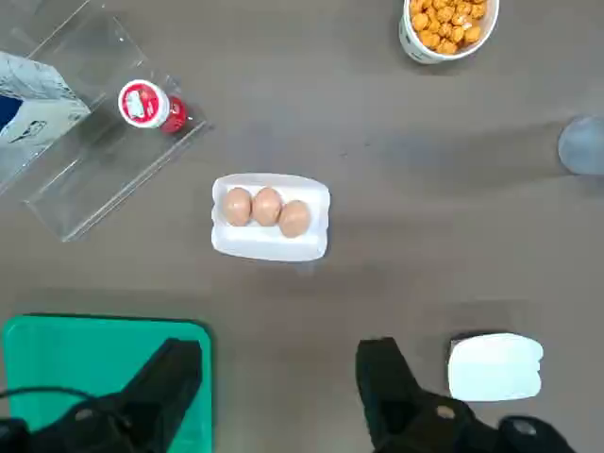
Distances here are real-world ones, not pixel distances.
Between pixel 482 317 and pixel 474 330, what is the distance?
2.6 cm

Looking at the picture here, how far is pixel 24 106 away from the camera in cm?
35.2

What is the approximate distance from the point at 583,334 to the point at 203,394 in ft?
2.109

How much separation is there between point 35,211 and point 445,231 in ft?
2.115

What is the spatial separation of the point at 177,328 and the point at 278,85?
16.21 inches

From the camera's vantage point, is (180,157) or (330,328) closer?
(180,157)

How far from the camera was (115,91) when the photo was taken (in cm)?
53.3

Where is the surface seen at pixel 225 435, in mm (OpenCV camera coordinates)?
(-142, 364, 643)

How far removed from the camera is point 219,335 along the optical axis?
1.989 ft

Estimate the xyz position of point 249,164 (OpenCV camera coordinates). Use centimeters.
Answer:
(-8.4, -10.0, 55.3)

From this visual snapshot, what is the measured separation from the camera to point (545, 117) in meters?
0.539

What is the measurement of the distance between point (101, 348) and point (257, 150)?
16.63 inches

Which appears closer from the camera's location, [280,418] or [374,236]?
[374,236]

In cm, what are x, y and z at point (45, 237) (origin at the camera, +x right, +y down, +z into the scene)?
(-41.2, 1.1, 57.5)

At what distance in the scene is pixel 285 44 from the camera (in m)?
0.521

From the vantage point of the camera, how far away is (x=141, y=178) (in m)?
0.558

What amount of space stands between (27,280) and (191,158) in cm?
34.1

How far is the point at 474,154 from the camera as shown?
549 mm

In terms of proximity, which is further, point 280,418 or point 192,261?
point 280,418

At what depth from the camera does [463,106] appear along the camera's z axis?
53.6 centimetres

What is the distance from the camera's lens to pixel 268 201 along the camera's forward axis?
526 mm
